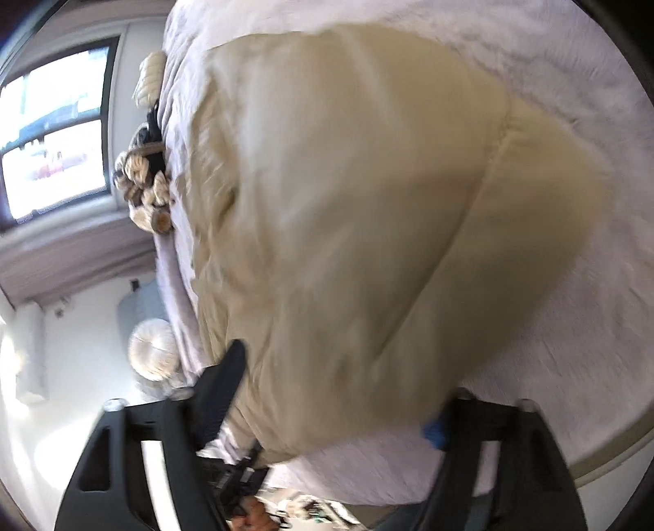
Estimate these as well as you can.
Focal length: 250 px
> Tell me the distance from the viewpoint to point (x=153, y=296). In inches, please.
59.5 in
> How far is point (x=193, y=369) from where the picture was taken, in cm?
98.3 cm
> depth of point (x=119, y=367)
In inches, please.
51.8 in
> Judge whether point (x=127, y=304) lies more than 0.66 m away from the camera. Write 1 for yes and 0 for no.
1
